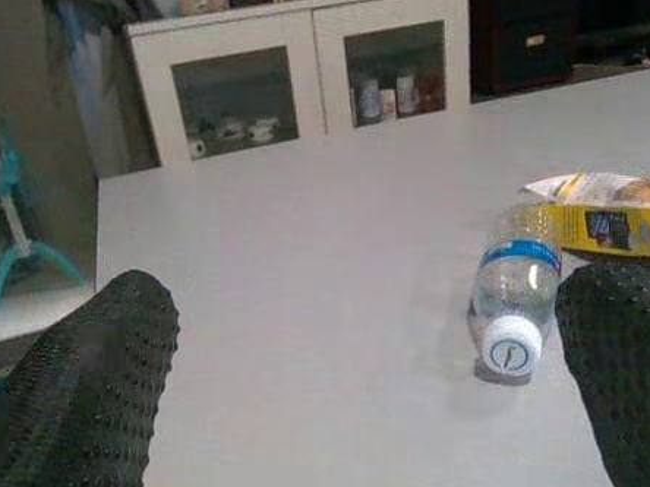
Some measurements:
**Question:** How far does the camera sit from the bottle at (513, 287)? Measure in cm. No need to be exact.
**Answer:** Along the camera's viewing axis, the bottle at (513, 287) is 35cm out.

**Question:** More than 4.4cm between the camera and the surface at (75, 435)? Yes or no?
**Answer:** yes

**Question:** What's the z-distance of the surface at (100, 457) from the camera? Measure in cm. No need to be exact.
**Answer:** Along the camera's viewing axis, the surface at (100, 457) is 7cm out.

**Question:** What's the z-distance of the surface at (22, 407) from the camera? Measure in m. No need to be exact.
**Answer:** The distance from the camera to the surface at (22, 407) is 0.06m.

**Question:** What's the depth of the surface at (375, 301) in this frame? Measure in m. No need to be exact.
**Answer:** The surface at (375, 301) has a depth from the camera of 0.42m.

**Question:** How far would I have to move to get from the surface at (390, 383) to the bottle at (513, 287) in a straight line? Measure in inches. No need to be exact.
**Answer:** Measured point to point, the surface at (390, 383) and the bottle at (513, 287) are 4in apart.

